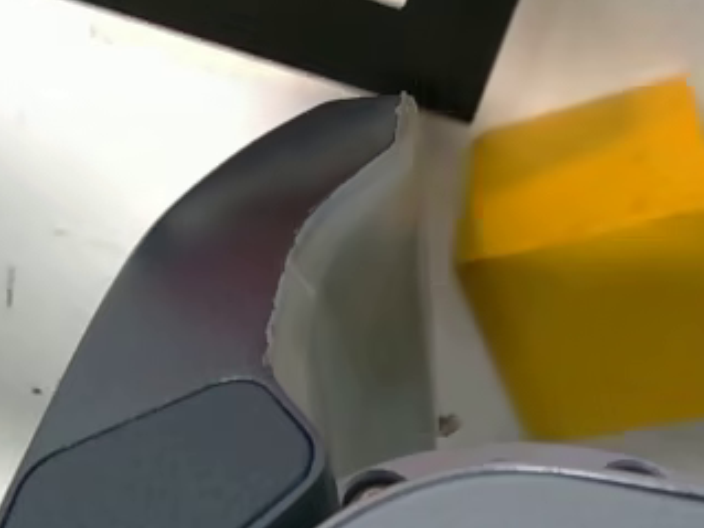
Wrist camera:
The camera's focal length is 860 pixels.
Question: Depth to the spot at pixel <453, 162>, please. (in mm)
Answer: 161

Question: whether the spot at pixel <135, 69> is farther from the viewer than the yellow cube @ <612, 261>
Write 1 for yes and 0 for no.
Answer: 1

Question: Estimate the camera's range to the spot at pixel <137, 405>. (in mm)
Answer: 78

Question: depth of the spot at pixel <212, 374>
(in mm)
Answer: 79

Question: More than 100 millimetres between the camera and the spot at pixel <18, 109>? Write 1 for yes and 0 for no.
Answer: 1

Question: Can you estimate how far the spot at pixel <137, 405> is from the yellow cube @ <612, 261>? (in mm)
Answer: 72

